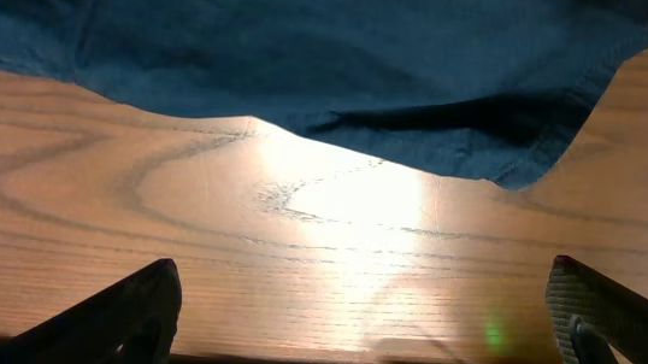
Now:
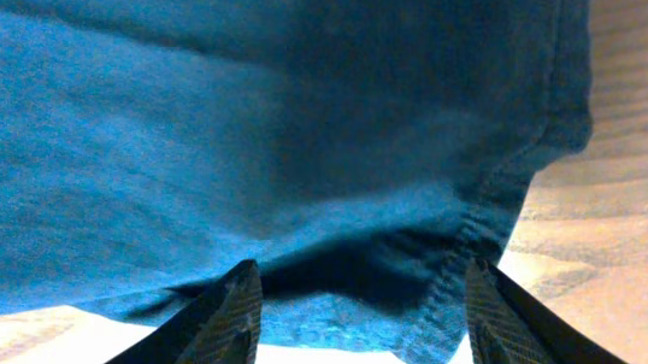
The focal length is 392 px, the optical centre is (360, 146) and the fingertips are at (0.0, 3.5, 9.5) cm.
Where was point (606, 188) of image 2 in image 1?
[634, 91]
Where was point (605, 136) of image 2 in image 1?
[645, 55]
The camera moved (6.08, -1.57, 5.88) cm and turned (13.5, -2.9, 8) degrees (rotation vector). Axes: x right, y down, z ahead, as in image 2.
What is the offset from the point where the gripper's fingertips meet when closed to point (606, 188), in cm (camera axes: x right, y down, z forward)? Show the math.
Same point in image 1: (634, 91)
Lens distortion: small
With the camera's turn undone = (634, 91) rotated by (-13.5, 2.9, -8) degrees = (655, 143)
Shift in x = 655 − 606 = 49 px
Pixels from centre = 655 − 360 = 295 px
Depth = (focal length × move right − pixels from centre × move ahead) / shift = (392 × 6.08 − 295 × 5.88) / 49 = (2383.36 − 1734.6) / 49 = 648.76 / 49 = 13.2 cm
Right of the camera = (x − centre x) × depth / focal length = (606 − 360) × 13.2 / 392 = 8.3 cm
Down from the camera = (y − centre y) × depth / focal length = (188 − 146) × 13.2 / 392 = 1.4 cm
Offset = (right, down, depth) − fingertips = (8.3, 1.4, 13.2) − (0.0, 3.5, 9.5) = (8.3, -2.1, 3.7) cm
Between the fingers? no
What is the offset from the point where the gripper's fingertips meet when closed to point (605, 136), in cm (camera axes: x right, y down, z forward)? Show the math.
Same point in image 1: (645, 55)
Lens distortion: small
With the camera's turn undone = (645, 55) rotated by (-13.5, 2.9, -8) degrees = (655, 107)
Shift in x = 655 − 605 = 50 px
Pixels from centre = 655 − 360 = 295 px
Depth = (focal length × move right − pixels from centre × move ahead) / shift = (392 × 6.08 − 295 × 5.88) / 50 = (2383.36 − 1734.6) / 50 = 648.76 / 50 = 13.0 cm
Right of the camera = (x − centre x) × depth / focal length = (605 − 360) × 13.0 / 392 = 8.1 cm
Down from the camera = (y − centre y) × depth / focal length = (136 − 146) × 13.0 / 392 = -0.3 cm
Offset = (right, down, depth) − fingertips = (8.1, -0.3, 13.0) − (0.0, 3.5, 9.5) = (8.1, -3.8, 3.5) cm
Between the fingers? no
